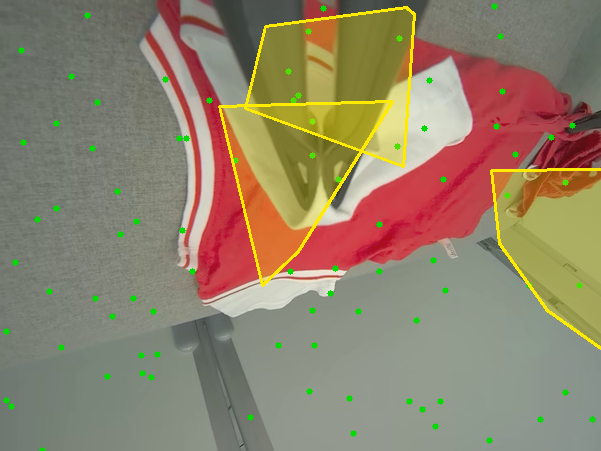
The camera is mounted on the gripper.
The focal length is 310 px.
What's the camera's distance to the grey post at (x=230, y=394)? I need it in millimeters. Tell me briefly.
The depth is 519 mm.
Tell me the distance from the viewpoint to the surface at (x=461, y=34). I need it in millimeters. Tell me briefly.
It's 214 mm away.
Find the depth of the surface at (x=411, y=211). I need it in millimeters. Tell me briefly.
It's about 334 mm away.
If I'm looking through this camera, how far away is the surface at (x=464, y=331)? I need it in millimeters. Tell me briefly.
Somewhere near 730 mm.
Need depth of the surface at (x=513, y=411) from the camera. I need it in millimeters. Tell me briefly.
589 mm or so.
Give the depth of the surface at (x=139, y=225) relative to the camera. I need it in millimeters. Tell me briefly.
Estimated at 207 mm.
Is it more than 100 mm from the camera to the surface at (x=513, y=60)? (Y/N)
Y
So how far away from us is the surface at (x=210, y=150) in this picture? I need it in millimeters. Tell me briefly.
Close to 188 mm.
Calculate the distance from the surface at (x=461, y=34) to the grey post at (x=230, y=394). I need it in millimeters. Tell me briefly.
Close to 570 mm.
